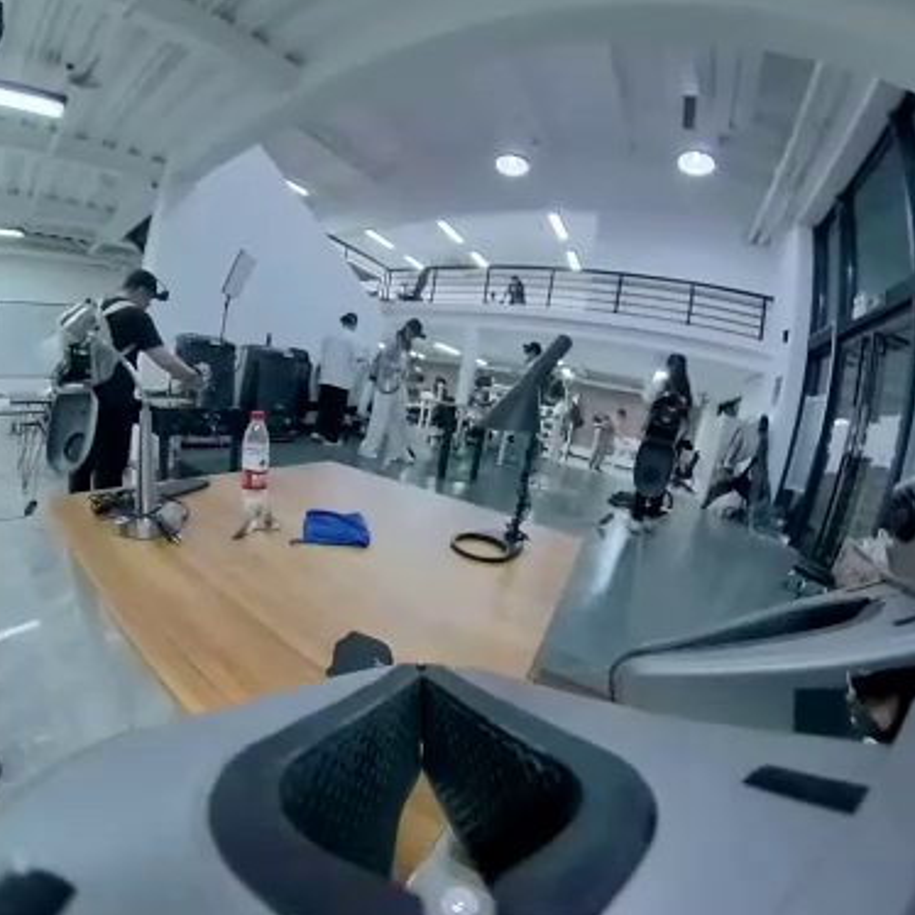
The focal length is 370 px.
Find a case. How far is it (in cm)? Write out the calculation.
Position in the image: (358, 654)
Opposite edges: (330, 657), (388, 645)
Span in the image = √((388 − 330)² + (657 − 645)²) = 59 px
Actual span ≈ 6.4 cm
Depth = focal length × actual span / span in the image = 370 × 6.4 / 59 = 40.1 cm
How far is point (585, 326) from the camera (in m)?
5.477
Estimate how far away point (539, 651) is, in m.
0.516
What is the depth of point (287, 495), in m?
1.002
